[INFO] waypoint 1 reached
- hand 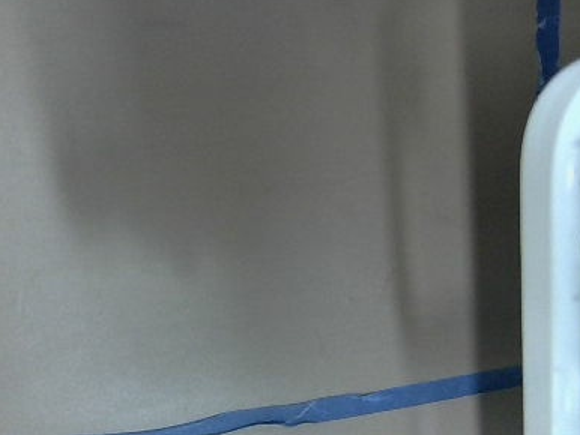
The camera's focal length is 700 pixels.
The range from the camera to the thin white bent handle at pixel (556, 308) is 0.138m.
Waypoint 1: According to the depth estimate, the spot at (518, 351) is 0.297m from the camera.
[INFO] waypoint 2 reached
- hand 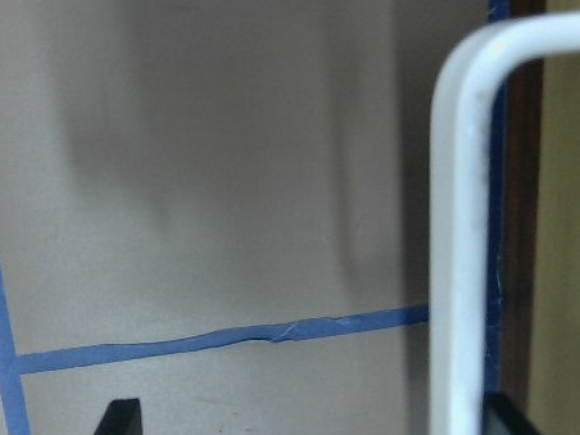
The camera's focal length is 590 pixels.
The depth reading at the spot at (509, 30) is 0.157m.
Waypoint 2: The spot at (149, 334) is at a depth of 0.283m.
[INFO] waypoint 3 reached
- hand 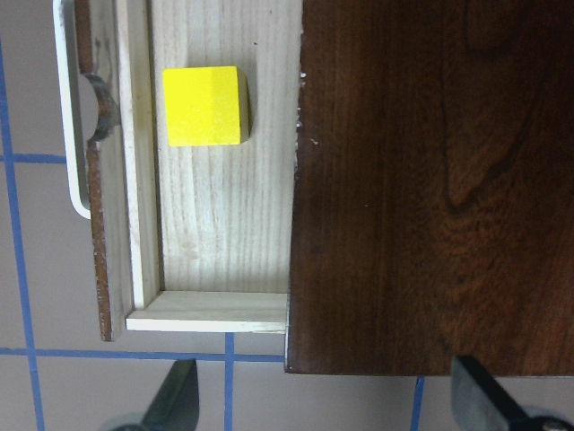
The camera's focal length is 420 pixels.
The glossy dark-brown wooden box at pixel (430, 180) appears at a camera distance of 0.249m.
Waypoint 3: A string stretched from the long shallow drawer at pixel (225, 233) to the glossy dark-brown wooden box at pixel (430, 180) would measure 0.172m.
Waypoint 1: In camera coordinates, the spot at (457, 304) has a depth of 0.286m.
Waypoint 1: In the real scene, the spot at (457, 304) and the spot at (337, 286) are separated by 0.052m, point to point.
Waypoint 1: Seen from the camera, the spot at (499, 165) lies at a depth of 0.277m.
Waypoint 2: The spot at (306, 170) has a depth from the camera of 0.278m.
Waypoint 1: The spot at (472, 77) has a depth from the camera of 0.267m.
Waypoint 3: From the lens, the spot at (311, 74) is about 0.232m away.
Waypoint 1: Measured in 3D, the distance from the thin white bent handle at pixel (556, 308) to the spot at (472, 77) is 0.148m.
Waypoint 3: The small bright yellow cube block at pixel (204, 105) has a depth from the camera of 0.273m.
